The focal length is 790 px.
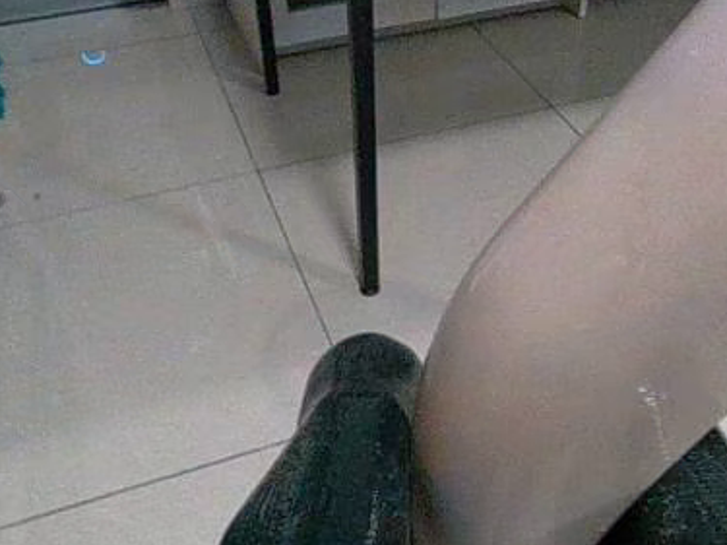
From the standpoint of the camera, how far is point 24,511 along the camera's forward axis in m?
0.81

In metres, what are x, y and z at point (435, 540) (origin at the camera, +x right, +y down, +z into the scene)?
(0.007, 0.025, 0.072)

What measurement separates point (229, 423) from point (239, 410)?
0.063 feet

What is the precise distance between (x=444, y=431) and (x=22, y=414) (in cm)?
92.8

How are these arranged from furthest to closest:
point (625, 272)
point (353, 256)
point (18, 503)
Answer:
1. point (353, 256)
2. point (18, 503)
3. point (625, 272)

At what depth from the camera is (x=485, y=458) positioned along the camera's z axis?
0.06m

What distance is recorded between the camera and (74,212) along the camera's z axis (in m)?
1.14

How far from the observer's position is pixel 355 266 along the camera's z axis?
1.03m

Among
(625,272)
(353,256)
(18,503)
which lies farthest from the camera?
(353,256)

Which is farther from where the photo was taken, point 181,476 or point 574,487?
point 181,476

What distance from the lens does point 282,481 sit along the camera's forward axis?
64 mm

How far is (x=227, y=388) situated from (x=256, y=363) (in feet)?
0.15

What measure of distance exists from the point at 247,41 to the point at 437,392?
1465mm

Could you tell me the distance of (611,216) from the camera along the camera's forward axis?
5.5 cm

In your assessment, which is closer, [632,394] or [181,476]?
[632,394]

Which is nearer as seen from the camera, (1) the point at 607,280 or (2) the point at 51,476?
(1) the point at 607,280

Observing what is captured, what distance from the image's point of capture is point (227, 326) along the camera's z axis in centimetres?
96.9

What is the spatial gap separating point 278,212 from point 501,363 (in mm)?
1071

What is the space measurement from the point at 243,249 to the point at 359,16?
387 millimetres

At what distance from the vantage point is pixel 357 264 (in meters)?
1.03

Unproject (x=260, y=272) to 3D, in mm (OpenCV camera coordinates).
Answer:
(-132, 1, 1032)

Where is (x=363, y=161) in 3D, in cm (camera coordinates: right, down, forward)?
(0.1, -12.1, 87.8)

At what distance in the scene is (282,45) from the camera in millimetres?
1354
